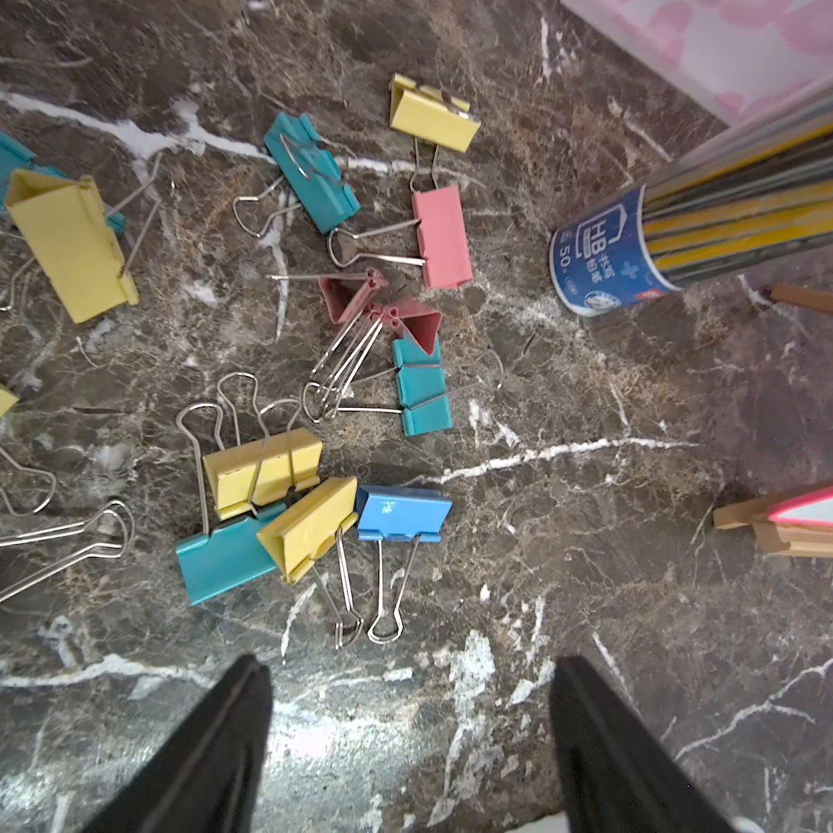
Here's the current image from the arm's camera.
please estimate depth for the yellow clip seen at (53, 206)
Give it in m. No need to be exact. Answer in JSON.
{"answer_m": 0.16}
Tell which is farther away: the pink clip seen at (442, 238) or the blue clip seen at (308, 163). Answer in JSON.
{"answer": "pink clip"}
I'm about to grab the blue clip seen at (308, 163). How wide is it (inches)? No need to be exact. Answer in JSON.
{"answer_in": 1}
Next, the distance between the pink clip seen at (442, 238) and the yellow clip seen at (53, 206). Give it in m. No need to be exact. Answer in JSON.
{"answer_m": 0.18}
